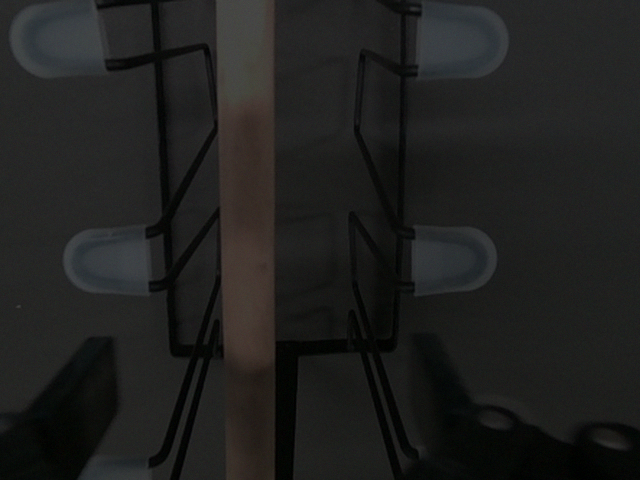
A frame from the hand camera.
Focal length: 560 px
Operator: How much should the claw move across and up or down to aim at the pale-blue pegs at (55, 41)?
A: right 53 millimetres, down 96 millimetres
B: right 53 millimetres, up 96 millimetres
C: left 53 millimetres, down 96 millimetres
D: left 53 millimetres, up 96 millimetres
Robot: D
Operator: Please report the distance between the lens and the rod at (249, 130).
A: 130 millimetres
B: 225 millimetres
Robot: A
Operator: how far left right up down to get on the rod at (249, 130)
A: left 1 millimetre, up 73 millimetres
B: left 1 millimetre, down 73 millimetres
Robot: A
